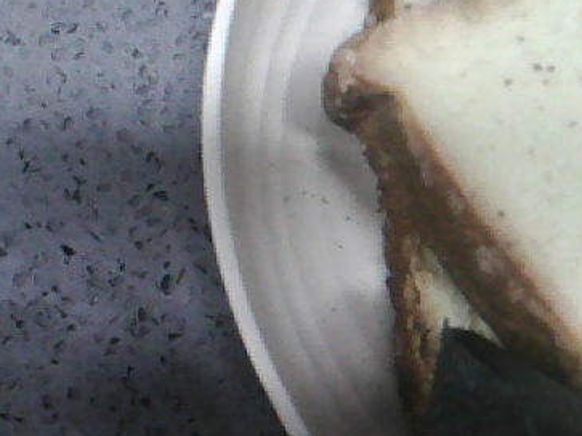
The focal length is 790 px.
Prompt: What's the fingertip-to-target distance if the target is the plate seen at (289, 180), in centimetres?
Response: 6.0 cm

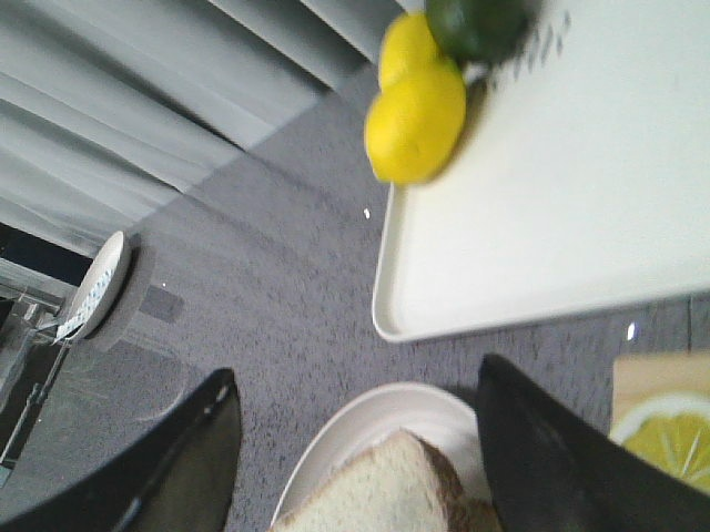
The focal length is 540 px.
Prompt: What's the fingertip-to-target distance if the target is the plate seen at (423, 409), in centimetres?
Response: 18.3 cm

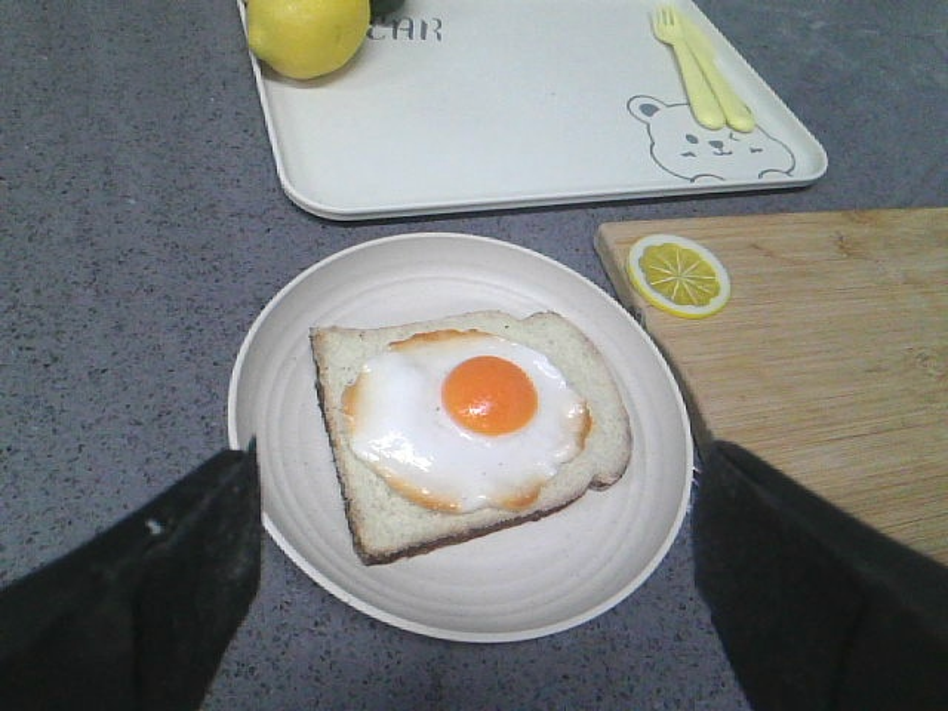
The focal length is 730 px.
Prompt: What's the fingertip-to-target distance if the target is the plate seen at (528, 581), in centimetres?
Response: 19.1 cm

